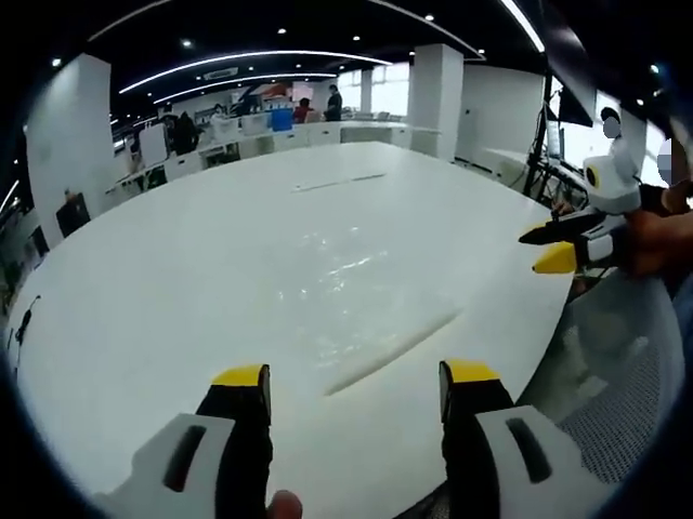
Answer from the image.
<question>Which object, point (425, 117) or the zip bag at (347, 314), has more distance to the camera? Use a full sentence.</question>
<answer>From the camera's viewpoint, the farther of point (425, 117) and the zip bag at (347, 314) is point (425, 117).</answer>
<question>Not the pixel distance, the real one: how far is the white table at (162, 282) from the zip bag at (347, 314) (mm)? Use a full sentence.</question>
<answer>distance from the white table at (162, 282) to the zip bag at (347, 314) is roughly 297 mm</answer>
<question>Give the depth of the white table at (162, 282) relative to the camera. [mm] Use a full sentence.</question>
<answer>From the lens, the white table at (162, 282) is about 272 mm away.</answer>
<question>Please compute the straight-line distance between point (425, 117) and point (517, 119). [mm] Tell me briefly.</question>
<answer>Straight-line distance, point (425, 117) to point (517, 119): 1906 mm.</answer>
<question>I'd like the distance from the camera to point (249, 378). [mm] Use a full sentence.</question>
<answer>From where the picture was taken, point (249, 378) is about 87 mm away.</answer>
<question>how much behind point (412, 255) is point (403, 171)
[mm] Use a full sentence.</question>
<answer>Taking point (412, 255) as the reference, point (403, 171) is farther away by 386 mm.</answer>
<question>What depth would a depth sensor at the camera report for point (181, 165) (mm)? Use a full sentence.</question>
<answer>The camera's distance to point (181, 165) comes out to 1550 mm.</answer>
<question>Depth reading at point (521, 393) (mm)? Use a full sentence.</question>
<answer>The depth of point (521, 393) is 155 mm.</answer>
